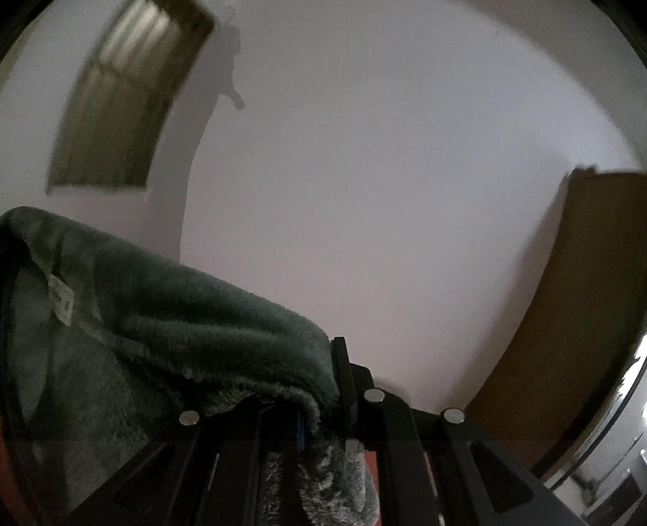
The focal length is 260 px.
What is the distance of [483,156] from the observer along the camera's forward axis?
0.882m

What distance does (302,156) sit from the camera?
3.263 feet

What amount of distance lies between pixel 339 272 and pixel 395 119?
2.231 ft

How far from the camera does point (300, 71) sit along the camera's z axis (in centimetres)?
91.9

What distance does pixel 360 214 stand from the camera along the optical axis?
100.9cm

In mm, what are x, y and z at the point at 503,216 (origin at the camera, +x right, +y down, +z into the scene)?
(777, -214, 916)

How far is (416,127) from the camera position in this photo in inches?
35.70

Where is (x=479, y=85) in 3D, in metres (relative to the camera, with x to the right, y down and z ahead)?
(0.702, -0.814, 0.806)

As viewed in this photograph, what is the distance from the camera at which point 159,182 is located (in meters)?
1.086

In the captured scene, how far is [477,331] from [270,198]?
43.49 inches

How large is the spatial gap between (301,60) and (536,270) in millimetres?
1451

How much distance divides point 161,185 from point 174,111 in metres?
0.411

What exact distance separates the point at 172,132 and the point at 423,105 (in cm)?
118.8

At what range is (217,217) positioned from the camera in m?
1.082

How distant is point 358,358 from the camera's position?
112.0 cm

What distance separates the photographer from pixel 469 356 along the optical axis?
1.053 meters

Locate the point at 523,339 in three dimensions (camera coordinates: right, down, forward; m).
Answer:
(0.965, 0.349, 0.931)

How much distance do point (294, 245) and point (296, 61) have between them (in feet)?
2.813
